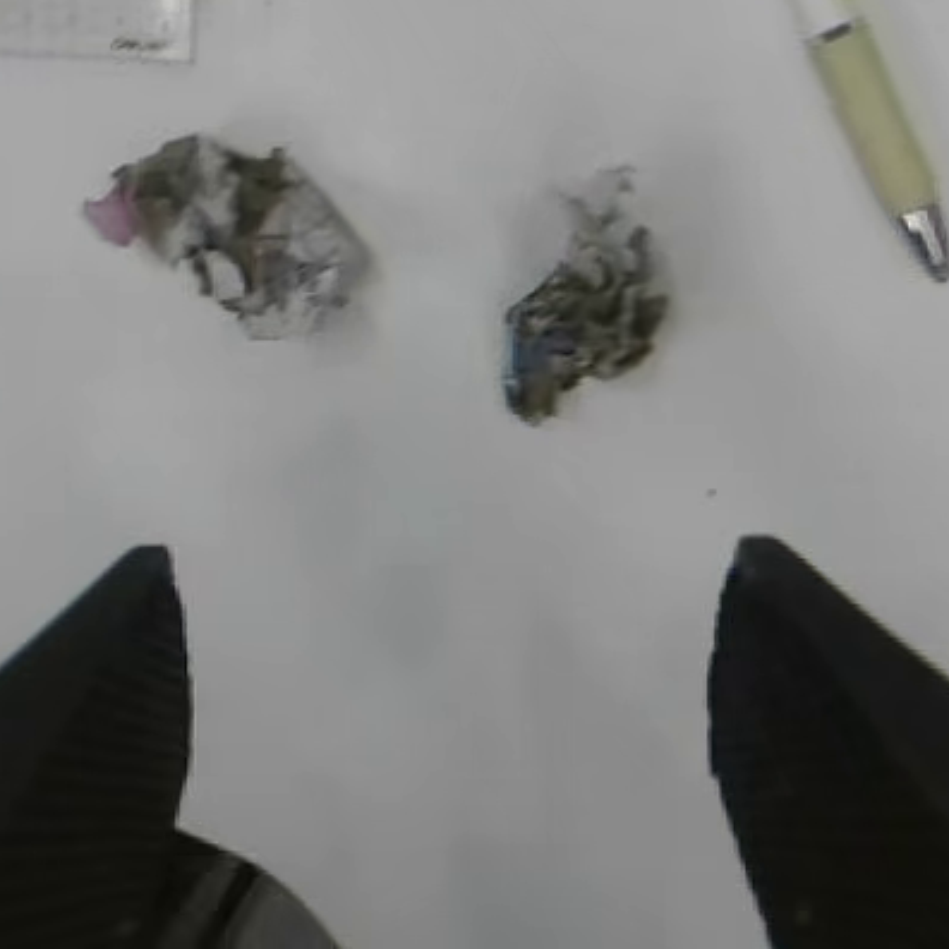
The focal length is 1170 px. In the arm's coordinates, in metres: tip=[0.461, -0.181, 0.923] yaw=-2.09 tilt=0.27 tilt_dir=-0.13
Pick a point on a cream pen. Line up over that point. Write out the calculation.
Cream pen: pixel (820, 27)
Spot straight below the gripper: (496, 338)
Gap right in the image ≈ 0.064 m
Gap up in the image ≈ 0.063 m
Image right, in the arm's axes = (cos(yaw), sin(yaw)) = (cos(-2.09), sin(-2.09)) = (-0.496, -0.868)
Image up, in the arm's axes = (-sin(yaw), cos(yaw)) = (0.868, -0.496)
Move = gap right × image right + gap up × image up = 0.064 × (-0.496, -0.868) + 0.063 × (0.868, -0.496) = (0.023, -0.087) m
New position = tip + move = (0.461, -0.181) + (0.023, -0.087) = (0.484, -0.268) m
Distance to move = √(0.023² + (-0.087)²) = 0.090 m
Lined up already (within 0.02 m)? 0.090 ≥ 0.02, so no
